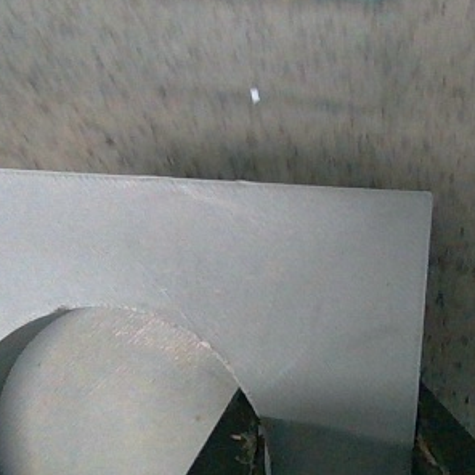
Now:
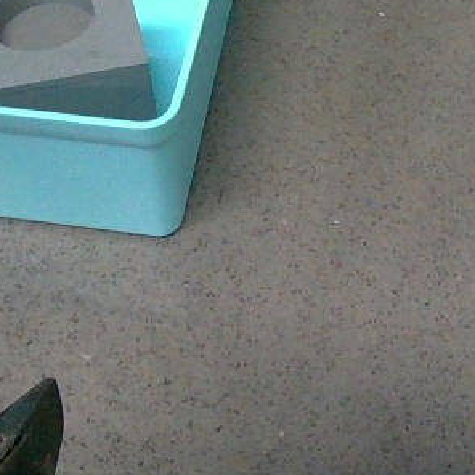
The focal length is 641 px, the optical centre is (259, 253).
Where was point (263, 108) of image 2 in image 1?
out of view
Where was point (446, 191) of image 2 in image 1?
out of view
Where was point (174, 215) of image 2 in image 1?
out of view
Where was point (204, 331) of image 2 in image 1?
[452, 153]
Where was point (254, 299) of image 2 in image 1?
out of view
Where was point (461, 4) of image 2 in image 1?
out of view
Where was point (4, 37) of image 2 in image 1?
out of view
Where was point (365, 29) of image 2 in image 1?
out of view
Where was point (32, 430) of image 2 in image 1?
on the gripper
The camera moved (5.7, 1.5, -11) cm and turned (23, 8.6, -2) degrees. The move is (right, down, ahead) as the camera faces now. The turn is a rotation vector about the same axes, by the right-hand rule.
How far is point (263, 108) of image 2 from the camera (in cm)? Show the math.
Same point in image 1: out of view, so can't triangulate
Estimated depth ≈ 39.0 cm
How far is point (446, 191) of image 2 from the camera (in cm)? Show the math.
Same point in image 1: out of view, so can't triangulate
Estimated depth ≈ 36.2 cm
